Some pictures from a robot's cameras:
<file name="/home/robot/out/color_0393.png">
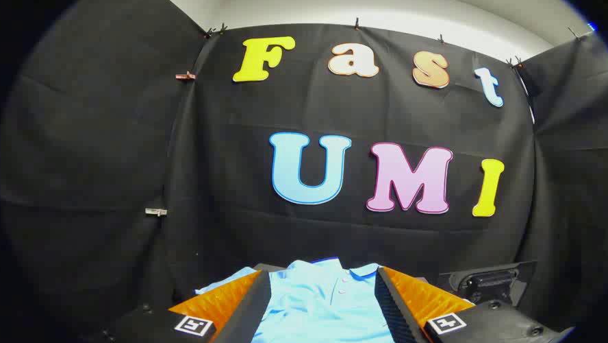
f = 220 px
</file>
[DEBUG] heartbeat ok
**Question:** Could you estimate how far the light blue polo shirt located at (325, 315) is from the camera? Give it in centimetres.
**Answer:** 22.3 centimeters

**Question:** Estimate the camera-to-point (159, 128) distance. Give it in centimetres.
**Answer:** 83.0 centimeters

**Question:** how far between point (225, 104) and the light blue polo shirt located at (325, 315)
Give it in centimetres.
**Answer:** 98.1 centimeters

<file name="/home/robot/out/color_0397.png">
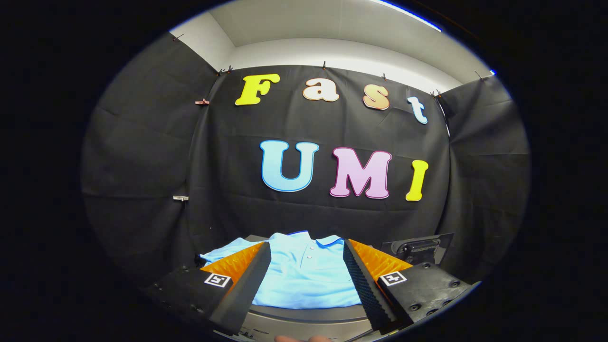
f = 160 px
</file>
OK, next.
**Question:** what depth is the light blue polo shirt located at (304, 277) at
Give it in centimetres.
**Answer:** 19.8 centimeters

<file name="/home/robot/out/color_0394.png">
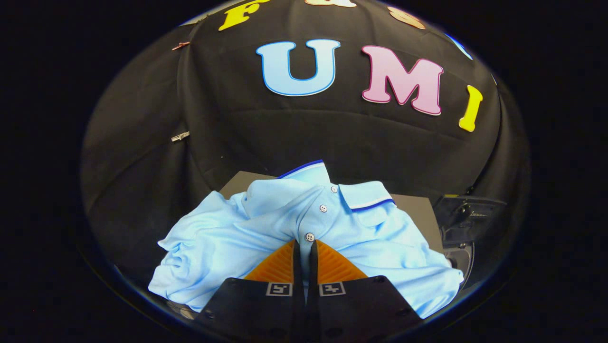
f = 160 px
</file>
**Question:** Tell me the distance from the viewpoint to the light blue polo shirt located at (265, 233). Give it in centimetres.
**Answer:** 15.0 centimeters

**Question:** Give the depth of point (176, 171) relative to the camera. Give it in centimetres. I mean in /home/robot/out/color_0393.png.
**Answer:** 89.5 centimeters

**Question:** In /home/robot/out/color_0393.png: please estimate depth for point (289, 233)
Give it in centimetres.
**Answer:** 87.2 centimeters

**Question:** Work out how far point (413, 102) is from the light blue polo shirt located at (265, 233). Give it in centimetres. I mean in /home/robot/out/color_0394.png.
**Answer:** 71.3 centimeters

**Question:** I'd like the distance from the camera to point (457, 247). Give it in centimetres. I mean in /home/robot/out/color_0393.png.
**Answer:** 78.9 centimeters

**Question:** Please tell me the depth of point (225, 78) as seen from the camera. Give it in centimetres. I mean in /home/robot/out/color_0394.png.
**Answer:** 48.3 centimeters

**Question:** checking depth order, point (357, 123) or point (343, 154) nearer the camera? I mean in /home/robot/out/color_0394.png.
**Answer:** Point (357, 123)

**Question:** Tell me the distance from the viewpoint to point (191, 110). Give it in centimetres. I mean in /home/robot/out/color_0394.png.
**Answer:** 56.0 centimeters

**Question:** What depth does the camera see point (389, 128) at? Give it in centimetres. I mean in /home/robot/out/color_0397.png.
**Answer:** 87.3 centimeters

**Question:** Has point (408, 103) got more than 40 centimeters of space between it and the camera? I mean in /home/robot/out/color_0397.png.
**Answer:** Yes

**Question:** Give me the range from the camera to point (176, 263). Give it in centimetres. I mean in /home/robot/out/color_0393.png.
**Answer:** 84.9 centimeters

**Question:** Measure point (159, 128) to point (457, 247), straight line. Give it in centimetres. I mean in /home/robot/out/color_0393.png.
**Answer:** 146.8 centimeters

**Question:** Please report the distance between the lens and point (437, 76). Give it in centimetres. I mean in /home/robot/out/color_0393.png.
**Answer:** 86.3 centimeters

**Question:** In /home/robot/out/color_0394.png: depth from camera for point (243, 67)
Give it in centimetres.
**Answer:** 45.0 centimeters

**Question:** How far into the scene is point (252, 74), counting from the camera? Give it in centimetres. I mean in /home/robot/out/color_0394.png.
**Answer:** 47.2 centimeters

